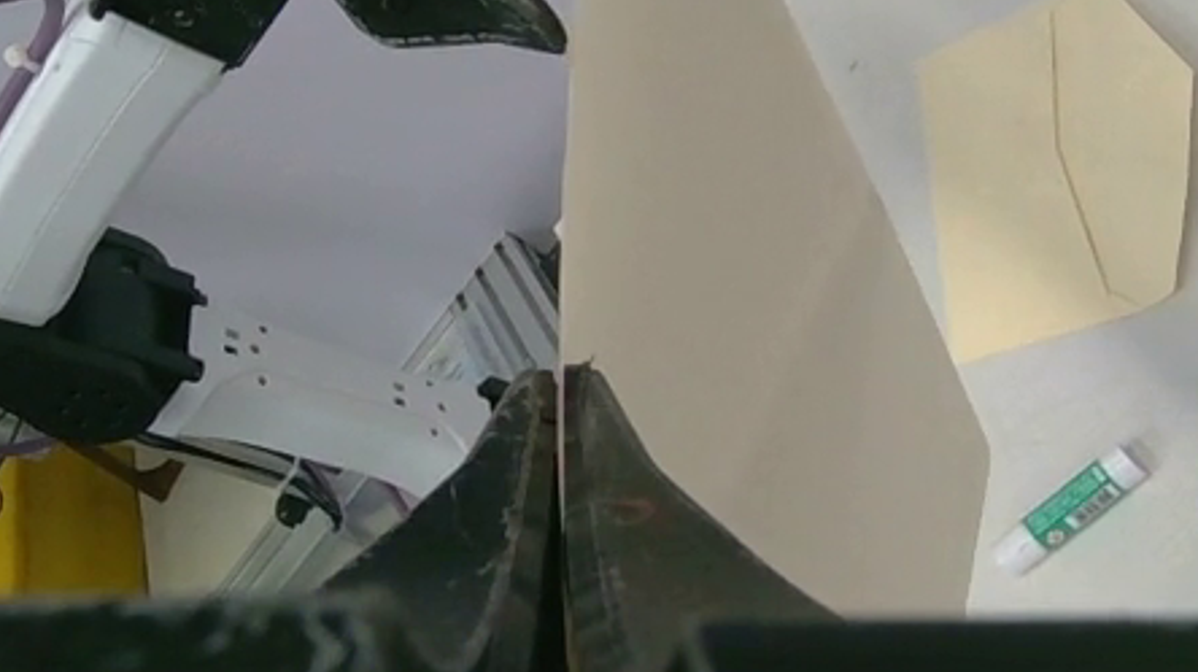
[request] Tell me how wide the envelope at (1059, 95) is.
(A) 14.5 cm (B) 4.5 cm (C) 8.0 cm
[reply] A
